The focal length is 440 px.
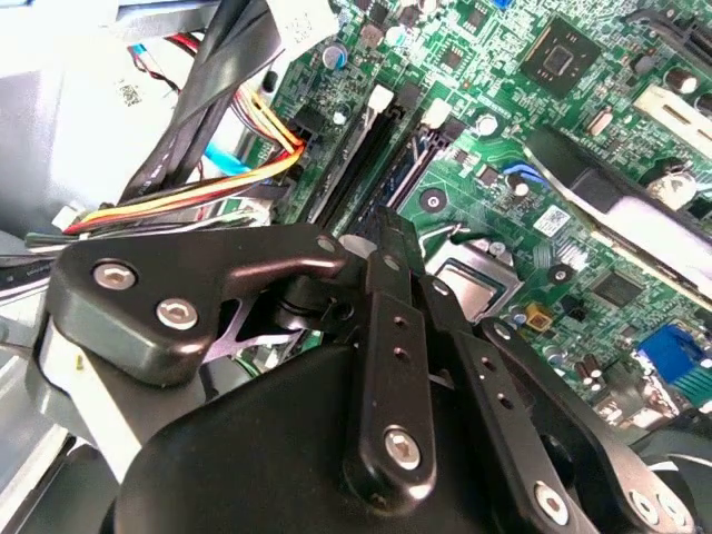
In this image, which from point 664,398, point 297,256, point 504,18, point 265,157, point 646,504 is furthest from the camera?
point 664,398

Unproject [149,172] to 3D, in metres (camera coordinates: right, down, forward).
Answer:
(-0.066, -0.029, 0.140)

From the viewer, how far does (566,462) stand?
0.320ft

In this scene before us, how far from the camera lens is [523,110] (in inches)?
6.89

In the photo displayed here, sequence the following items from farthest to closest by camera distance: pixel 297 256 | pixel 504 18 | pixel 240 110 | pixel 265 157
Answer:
pixel 265 157, pixel 504 18, pixel 240 110, pixel 297 256

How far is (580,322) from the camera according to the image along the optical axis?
215 millimetres

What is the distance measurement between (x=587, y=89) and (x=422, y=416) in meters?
0.155

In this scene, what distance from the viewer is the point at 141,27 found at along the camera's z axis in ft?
0.288

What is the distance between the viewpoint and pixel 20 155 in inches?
8.52

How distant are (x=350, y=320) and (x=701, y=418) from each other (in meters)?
0.173

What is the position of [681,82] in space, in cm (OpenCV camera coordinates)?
(11.8, -6.5, 15.8)

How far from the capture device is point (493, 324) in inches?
4.99

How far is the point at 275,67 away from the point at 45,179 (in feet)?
0.465

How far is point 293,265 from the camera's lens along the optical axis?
10.8 cm

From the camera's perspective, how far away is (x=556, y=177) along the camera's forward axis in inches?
5.01

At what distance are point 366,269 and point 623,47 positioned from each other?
0.431 ft

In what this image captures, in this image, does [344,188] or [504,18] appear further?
[344,188]

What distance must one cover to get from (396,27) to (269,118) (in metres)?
0.061

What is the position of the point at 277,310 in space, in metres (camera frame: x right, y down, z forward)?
(-0.020, 0.012, 0.114)

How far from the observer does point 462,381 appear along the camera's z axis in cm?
9.2

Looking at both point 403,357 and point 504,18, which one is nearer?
point 403,357

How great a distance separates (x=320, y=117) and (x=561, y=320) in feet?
0.527

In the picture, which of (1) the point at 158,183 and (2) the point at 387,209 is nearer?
(1) the point at 158,183
